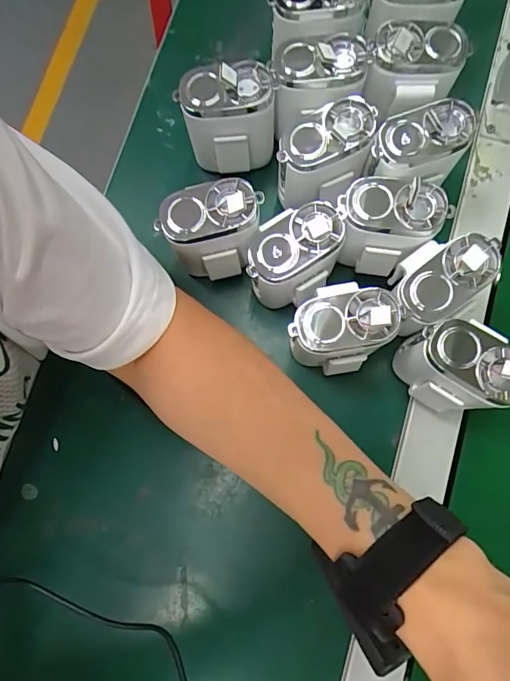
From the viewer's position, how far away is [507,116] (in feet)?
1.315

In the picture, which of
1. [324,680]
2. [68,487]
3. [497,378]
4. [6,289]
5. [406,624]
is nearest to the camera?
[406,624]

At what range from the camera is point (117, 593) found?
344 millimetres

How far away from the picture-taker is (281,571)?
34.1cm

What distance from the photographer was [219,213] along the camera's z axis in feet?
1.011

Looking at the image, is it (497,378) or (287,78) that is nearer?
(497,378)

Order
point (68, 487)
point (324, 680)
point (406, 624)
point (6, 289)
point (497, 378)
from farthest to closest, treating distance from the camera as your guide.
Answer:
point (68, 487), point (324, 680), point (497, 378), point (6, 289), point (406, 624)

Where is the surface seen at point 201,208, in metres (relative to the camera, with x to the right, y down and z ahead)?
(-0.036, -0.089, 0.306)

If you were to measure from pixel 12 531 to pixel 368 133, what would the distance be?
1.290ft

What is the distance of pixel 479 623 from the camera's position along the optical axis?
169 millimetres

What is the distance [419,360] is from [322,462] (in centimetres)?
13.0

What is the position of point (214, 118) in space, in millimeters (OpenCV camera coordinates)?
(-29, -158, 326)

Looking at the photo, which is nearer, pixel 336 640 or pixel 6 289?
pixel 6 289

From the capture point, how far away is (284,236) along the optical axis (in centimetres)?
30.1

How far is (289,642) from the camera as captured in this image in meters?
0.336

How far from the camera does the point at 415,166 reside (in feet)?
1.034

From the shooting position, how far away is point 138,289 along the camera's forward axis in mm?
268

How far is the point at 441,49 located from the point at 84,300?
30.5cm

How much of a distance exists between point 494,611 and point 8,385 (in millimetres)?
284

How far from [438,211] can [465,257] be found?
3.8 cm

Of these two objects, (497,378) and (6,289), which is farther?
(497,378)

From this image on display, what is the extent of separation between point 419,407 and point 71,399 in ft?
0.903

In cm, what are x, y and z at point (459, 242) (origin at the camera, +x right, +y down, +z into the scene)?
(13.1, -6.3, 29.1)
